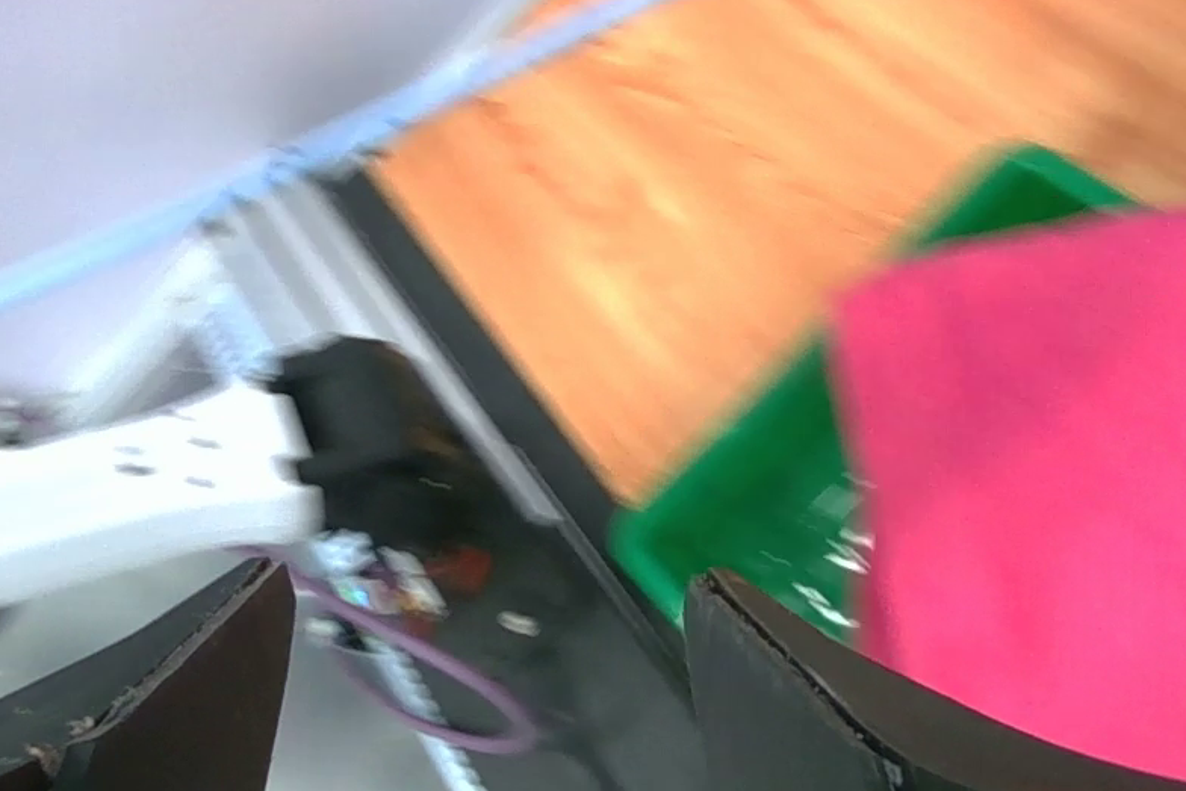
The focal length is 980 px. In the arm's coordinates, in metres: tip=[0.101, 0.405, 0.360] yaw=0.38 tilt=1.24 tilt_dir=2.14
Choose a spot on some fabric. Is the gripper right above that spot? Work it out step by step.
Fabric: at (1158, 390)
Going straight down, the gripper lands at: (859, 718)
Gap right in the picture ≈ 0.126 m
Gap up in the picture ≈ 0.103 m
Picture right, in the arm's axes = (cos(yaw), sin(yaw)) = (cos(0.38), sin(0.38)) = (0.929, 0.371)
Picture up, in the arm's axes = (-sin(yaw), cos(yaw)) = (-0.371, 0.929)
Move = gap right · picture right + gap up · picture up = 0.126 · (0.929, 0.371) + 0.103 · (-0.371, 0.929) = (0.079, 0.142) m
Target = tip + move = (0.101, 0.405) + (0.079, 0.142) = (0.180, 0.547) m
Distance to move = √(0.079² + 0.142²) = 0.162 m
Lined up (within 0.02 m)? 0.162 ≥ 0.02, so no
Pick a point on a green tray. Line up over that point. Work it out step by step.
Green tray: at (748, 516)
Going straight down, the gripper lands at: (859, 718)
Gap right in the picture ≈ -0.041 m
Gap up in the picture ≈ 0.098 m
Picture right, in the arm's axes = (cos(yaw), sin(yaw)) = (cos(0.38), sin(0.38)) = (0.929, 0.371)
Picture up, in the arm's axes = (-sin(yaw), cos(yaw)) = (-0.371, 0.929)
Move = gap right · picture right + gap up · picture up = -0.041 · (0.929, 0.371) + 0.098 · (-0.371, 0.929) = (-0.074, 0.076) m
Target = tip + move = (0.101, 0.405) + (-0.074, 0.076) = (0.027, 0.481) m
Distance to move = √((-0.074)² + 0.076²) = 0.106 m
Lined up to begin with (within 0.02 m)? 0.106 ≥ 0.02, so no
